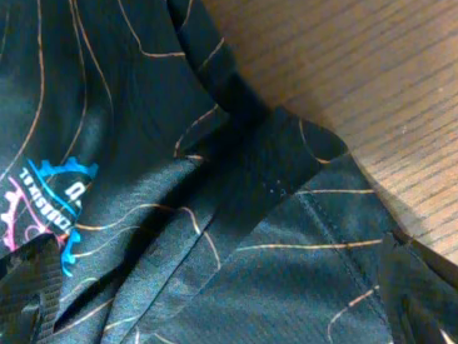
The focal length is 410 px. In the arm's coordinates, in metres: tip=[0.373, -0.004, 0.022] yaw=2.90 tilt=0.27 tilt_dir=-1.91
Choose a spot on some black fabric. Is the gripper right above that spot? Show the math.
Black fabric: at (43, 110)
Going straight down, the gripper lands at: (214, 232)
Gap right in the picture: about -0.050 m
Gap up in the picture: about 0.032 m
Picture right, in the arm's axes = (cos(yaw), sin(yaw)) = (cos(2.90), sin(2.90)) = (-0.971, 0.239)
Picture up, in the arm's axes = (-sin(yaw), cos(yaw)) = (-0.239, -0.971)
Move = gap right * picture right + gap up * picture up = -0.050 * (-0.971, 0.239) + 0.032 * (-0.239, -0.971) = (0.041, -0.043) m
Target = tip + move = (0.373, -0.004) + (0.041, -0.043) = (0.414, -0.047) m
Distance to move = sqrt(0.041^2 + (-0.043)^2) = 0.059 m
Lined up (within 0.02 m)? 0.059 >= 0.02, so no
